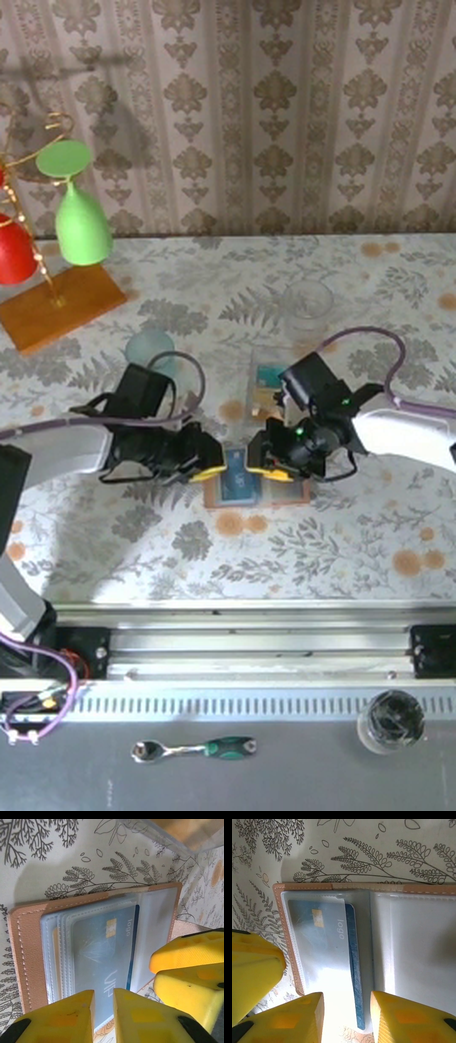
### Report the horizontal and vertical correction that brings the gripper in line with the blue credit card near (100, 949). Answer in inches.
0.1 to the left, then 0.5 up

### What's the along-axis gap between the gripper tips and the blue credit card near (100, 949) (inches)? Digits only.
1.0

